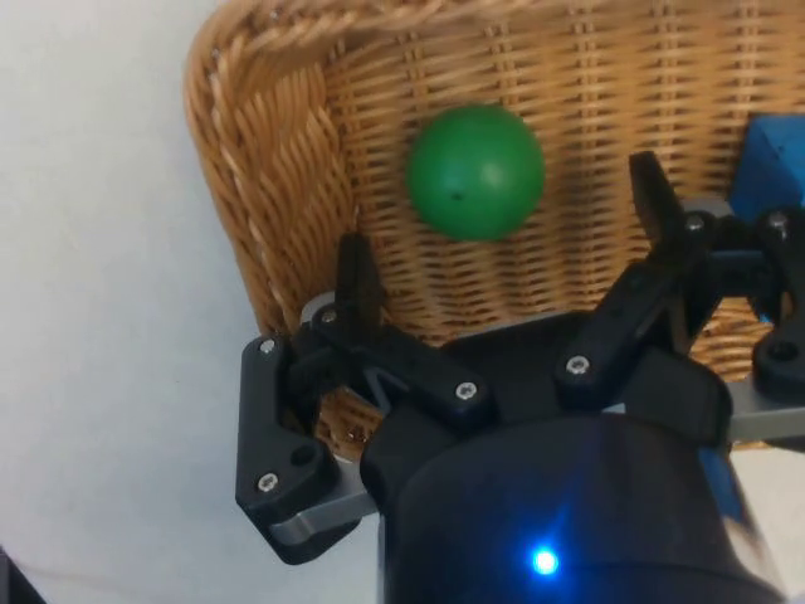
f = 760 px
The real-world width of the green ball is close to 47 millimetres.
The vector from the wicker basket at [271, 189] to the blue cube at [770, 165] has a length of 157 millimetres.
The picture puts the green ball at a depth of 242 millimetres.
